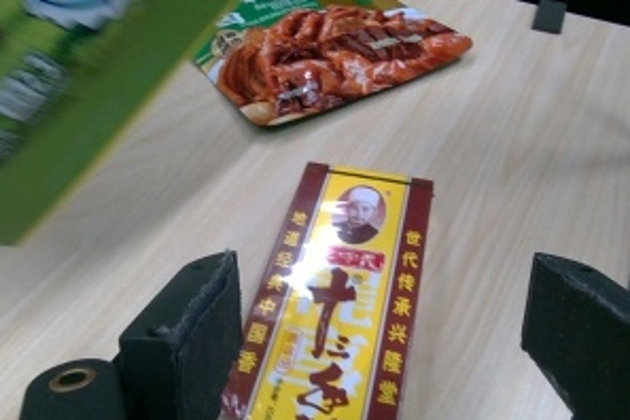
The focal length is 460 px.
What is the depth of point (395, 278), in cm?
17.4
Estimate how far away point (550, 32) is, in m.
0.33
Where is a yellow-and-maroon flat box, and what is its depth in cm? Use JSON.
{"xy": [336, 319], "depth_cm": 16.4}
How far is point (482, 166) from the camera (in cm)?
24.6
